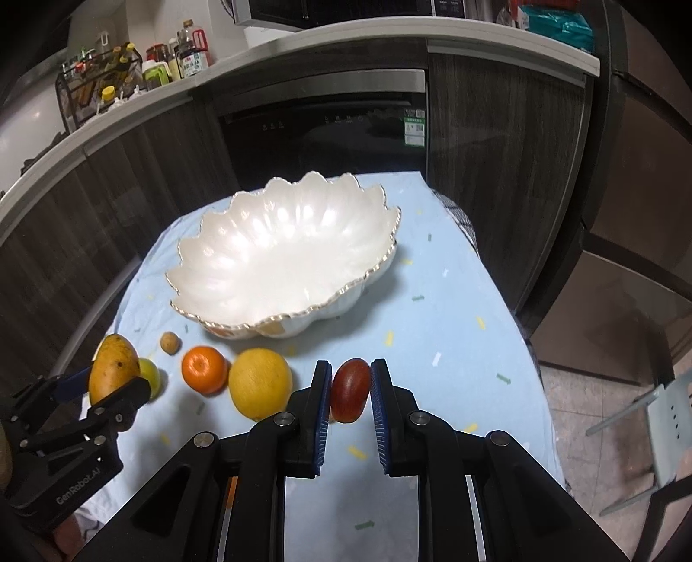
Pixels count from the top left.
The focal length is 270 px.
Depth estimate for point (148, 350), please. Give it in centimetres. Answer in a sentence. Point (148, 350) sits 26.9 centimetres from the camera.
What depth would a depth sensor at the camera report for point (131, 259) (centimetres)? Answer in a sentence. In camera coordinates, point (131, 259) has a depth of 52.3 centimetres.
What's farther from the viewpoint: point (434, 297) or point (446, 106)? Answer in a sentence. Checking point (434, 297) against point (446, 106), the farther from the camera turns out to be point (446, 106).
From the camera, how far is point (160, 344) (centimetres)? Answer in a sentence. From the look of it, point (160, 344) is 25.7 centimetres from the camera.
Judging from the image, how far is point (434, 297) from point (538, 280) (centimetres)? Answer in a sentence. Going straight from point (434, 297) to point (538, 280) covers 52.9 centimetres.
